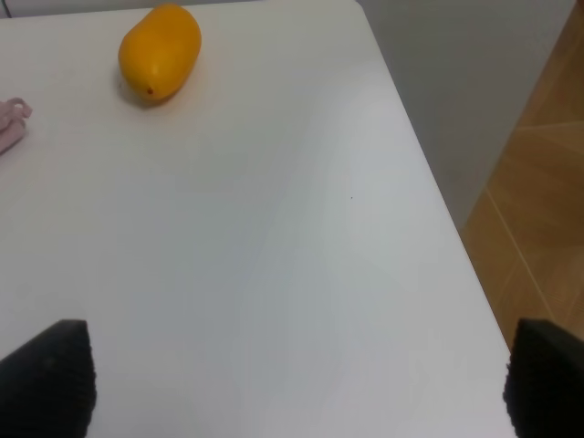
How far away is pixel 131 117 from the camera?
1.696 feet

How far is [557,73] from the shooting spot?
180.0cm

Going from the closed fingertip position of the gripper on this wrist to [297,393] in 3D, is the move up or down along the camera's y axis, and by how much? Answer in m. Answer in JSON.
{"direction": "down", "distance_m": 0.083}

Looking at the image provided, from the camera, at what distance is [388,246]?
439mm

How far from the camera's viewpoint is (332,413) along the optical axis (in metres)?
0.35

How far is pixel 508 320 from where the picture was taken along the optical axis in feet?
4.05

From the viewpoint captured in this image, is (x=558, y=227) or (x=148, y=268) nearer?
(x=148, y=268)

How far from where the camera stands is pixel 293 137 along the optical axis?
1.681ft

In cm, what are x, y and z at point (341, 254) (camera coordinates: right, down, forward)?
(3.7, 2.7, 43.3)

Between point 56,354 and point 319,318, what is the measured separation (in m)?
0.31

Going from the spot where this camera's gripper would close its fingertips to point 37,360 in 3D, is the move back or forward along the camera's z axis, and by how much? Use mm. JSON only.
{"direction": "back", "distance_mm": 24}

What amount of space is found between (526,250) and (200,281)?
1.14 m

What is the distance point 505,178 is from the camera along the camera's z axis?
1497 mm

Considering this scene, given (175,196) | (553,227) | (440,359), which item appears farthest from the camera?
(553,227)

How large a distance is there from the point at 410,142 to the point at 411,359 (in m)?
0.22

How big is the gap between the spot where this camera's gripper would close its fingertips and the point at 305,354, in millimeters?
266

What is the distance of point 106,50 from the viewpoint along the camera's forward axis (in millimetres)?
576

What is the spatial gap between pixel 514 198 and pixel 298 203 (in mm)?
1145

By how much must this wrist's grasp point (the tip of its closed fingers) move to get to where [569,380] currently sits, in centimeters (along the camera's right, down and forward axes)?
(4.6, -0.2, -2.2)

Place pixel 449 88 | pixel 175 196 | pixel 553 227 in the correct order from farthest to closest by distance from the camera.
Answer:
pixel 553 227, pixel 449 88, pixel 175 196

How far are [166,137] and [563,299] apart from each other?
109.0 cm

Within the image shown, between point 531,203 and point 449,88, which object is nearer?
point 449,88

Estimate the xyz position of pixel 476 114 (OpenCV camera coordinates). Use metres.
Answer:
(0.323, -0.186, 0.989)

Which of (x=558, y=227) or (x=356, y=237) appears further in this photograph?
(x=558, y=227)

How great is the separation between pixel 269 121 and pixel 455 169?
2.257 feet

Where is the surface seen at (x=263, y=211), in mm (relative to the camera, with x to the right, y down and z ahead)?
(-25, -7, 456)

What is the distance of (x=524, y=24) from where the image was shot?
2.756 ft
